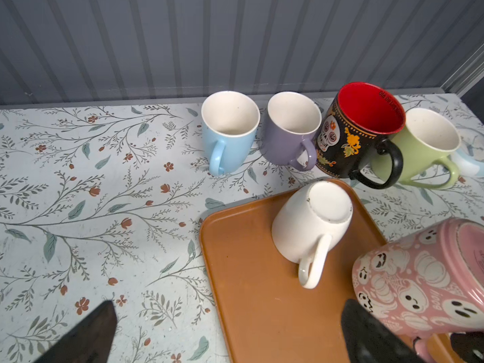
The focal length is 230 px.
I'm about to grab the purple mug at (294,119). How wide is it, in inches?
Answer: approx. 2.9 inches
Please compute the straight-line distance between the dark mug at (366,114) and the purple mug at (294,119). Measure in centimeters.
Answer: approx. 12.3 centimeters
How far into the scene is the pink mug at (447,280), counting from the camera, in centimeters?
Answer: approx. 18.6 centimeters
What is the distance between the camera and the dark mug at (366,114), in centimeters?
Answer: approx. 39.1 centimeters
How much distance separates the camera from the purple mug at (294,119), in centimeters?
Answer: approx. 39.7 centimeters
